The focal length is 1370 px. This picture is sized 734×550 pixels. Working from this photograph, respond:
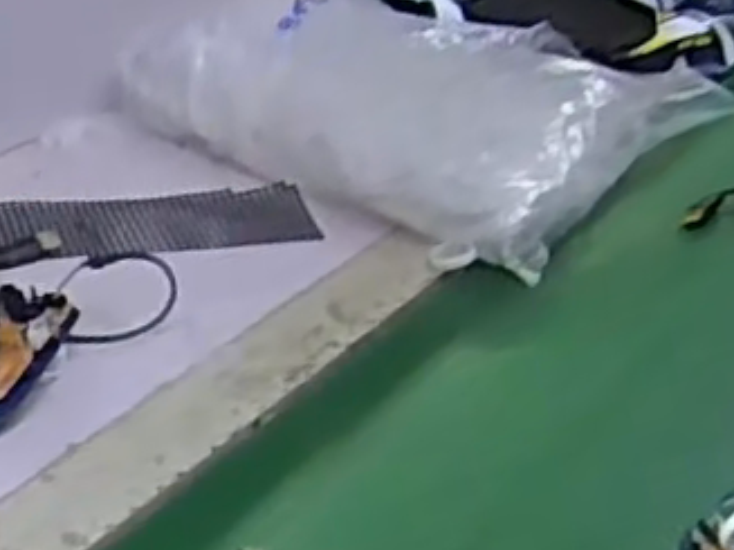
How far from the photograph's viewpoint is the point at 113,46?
996 mm

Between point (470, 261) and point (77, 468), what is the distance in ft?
1.027

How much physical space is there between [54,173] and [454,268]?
11.44 inches

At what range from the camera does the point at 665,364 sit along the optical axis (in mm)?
791

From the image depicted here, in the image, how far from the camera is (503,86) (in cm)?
95.4

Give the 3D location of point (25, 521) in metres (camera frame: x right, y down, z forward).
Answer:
(-0.148, 0.108, 0.582)

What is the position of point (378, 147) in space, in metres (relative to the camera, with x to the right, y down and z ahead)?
(0.005, -0.078, 0.870)

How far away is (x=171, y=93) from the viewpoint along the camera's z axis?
3.135 ft

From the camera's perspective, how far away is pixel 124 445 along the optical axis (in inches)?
25.54

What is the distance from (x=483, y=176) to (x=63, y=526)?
14.95 inches

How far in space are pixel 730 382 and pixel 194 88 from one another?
394 millimetres

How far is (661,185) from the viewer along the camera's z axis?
1000mm

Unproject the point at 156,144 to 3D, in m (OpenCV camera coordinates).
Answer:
(-0.150, -0.092, 0.974)

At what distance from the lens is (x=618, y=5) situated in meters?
1.269

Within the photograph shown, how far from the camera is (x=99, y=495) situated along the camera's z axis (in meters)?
0.610

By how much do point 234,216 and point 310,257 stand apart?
62 mm

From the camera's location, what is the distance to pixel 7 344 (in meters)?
0.662
